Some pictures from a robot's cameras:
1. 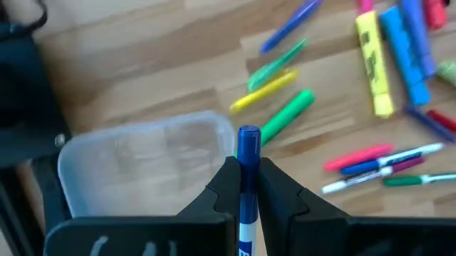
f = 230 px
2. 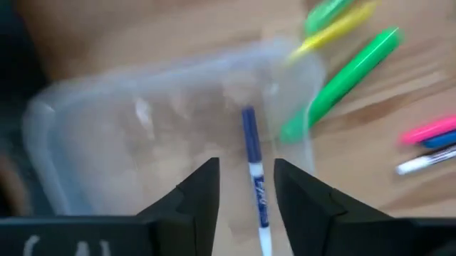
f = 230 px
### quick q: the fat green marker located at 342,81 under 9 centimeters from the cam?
No.

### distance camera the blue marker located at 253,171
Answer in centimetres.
Approximately 21.1 centimeters.

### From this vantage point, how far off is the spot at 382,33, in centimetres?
Approximately 18.9 centimeters.

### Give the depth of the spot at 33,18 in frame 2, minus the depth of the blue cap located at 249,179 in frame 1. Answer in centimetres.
7.1 centimeters.

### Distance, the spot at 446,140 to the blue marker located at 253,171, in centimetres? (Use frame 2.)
Approximately 19.3 centimeters.

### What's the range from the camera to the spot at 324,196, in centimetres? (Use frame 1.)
Approximately 30.0 centimeters.

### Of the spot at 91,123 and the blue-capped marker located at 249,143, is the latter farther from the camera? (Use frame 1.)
No.

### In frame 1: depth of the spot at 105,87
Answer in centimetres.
Approximately 24.9 centimeters.

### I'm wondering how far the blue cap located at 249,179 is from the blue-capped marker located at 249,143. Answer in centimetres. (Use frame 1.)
Approximately 1.5 centimeters.

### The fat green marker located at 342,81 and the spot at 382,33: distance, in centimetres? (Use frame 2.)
Approximately 5.3 centimeters.

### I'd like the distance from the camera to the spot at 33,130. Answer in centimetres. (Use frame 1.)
Approximately 23.0 centimeters.

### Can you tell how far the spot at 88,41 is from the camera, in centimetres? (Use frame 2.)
Approximately 17.7 centimeters.

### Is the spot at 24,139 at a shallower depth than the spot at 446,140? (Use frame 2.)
Yes.

